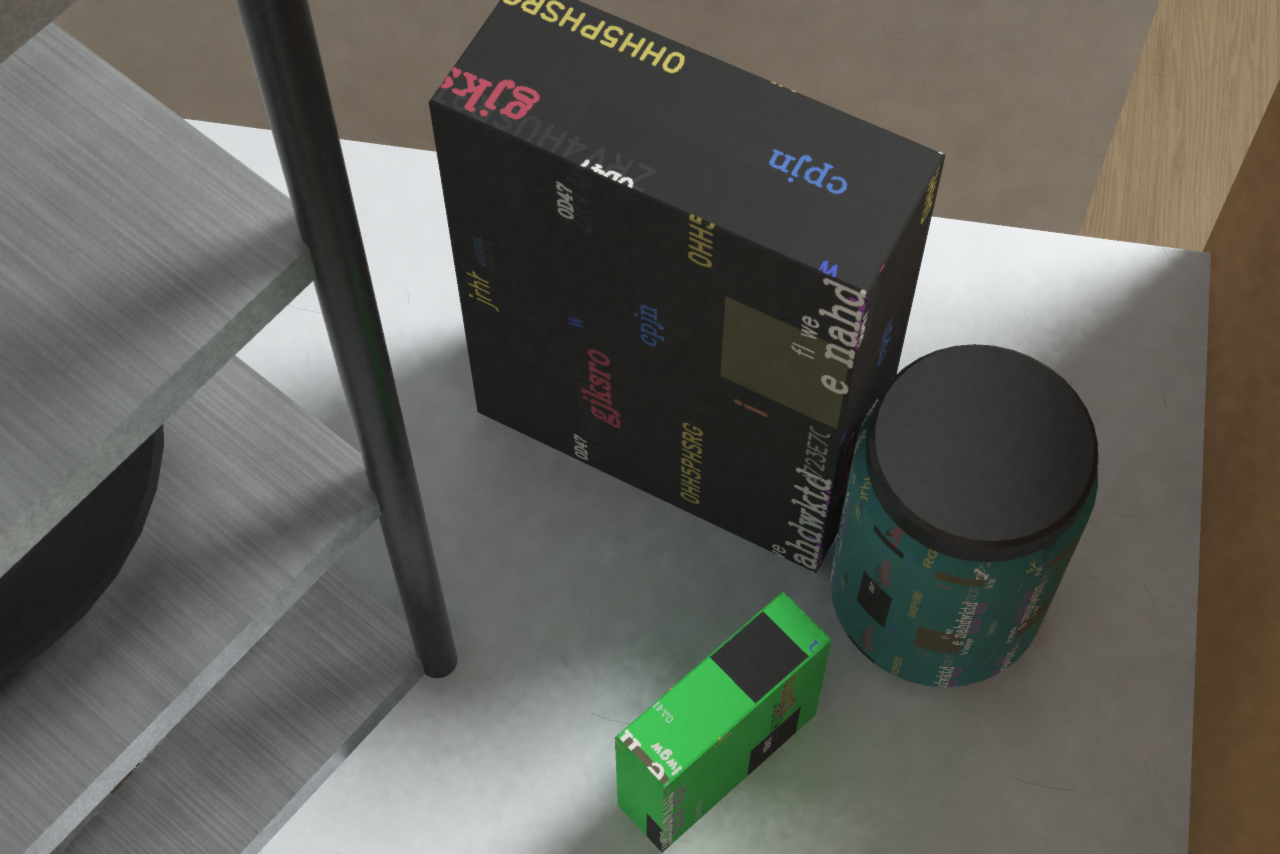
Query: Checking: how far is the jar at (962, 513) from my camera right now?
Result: 68 centimetres.
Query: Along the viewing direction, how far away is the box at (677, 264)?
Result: 67 centimetres.
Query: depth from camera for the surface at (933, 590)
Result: 71 centimetres.
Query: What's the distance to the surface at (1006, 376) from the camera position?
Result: 71 centimetres.
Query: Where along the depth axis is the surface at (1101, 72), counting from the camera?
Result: 134 centimetres.
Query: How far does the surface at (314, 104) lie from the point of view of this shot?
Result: 47 centimetres.
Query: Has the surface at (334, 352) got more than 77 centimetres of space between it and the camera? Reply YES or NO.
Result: NO.
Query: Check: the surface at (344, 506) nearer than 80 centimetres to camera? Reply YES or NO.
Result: YES.
